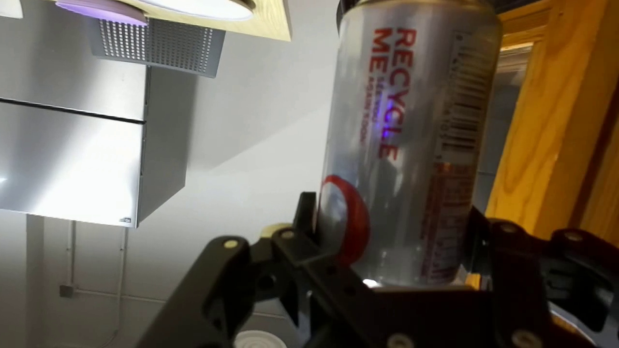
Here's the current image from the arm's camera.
Input: which is deeper point <189, 112> or point <109, 205>
Output: Looks like point <189, 112>.
Input: I'm wondering how far point <189, 112> is from point <222, 210>.
Output: The distance is about 0.80 m.
Input: What's the additional depth of point <196, 240> compared with point <43, 162>?
Output: Estimated 1.00 m.
Input: Can you see whether point <600, 151> or point <222, 210> is farther from the camera?
Output: Point <222, 210> sits farther back.
